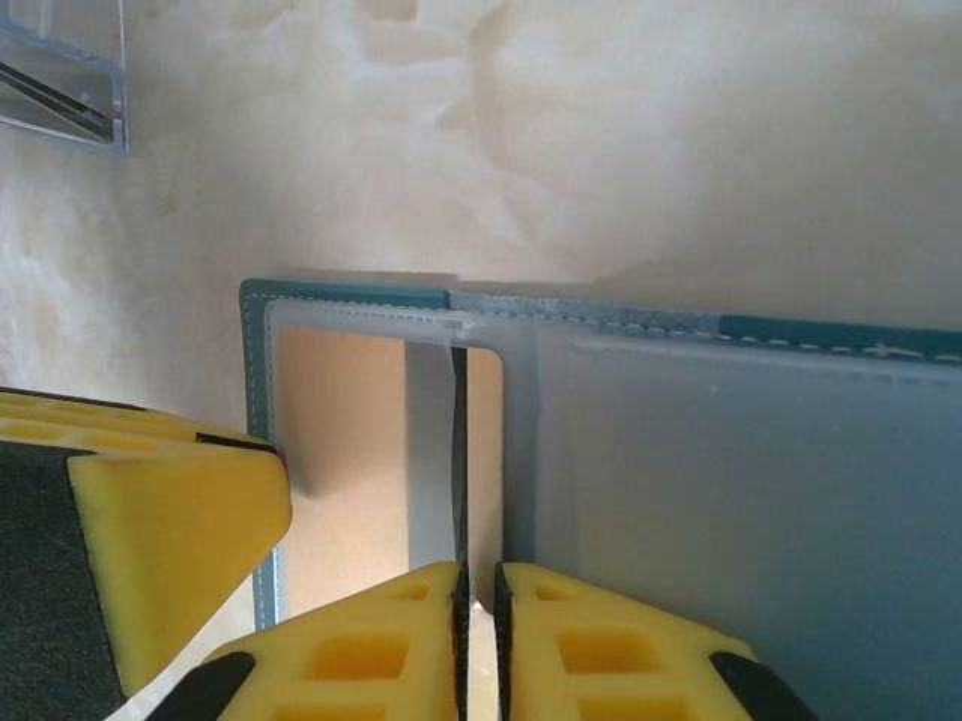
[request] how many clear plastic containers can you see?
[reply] there's one, partly in view at the top left.
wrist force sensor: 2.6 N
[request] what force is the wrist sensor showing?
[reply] it's showing 2.6 N.
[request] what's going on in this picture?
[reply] yellow gripper fingers are over an open teal stitched cover with see-through plastic pockets, lying on a beige marbled surface.
[request] Give me the side offset to the spot at 430,451, measured from the fingertips. Roughly is fine.
[reply] left 1 centimetre
[request] in gripper frame, up/down to the spot at 430,451? Roughly is fine.
[reply] up 2 centimetres
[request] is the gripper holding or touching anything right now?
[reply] its tips are right over the teal cover with plastic pockets, but it's hard to tell if they're gripping any of it.
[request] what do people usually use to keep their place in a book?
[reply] a bookmark
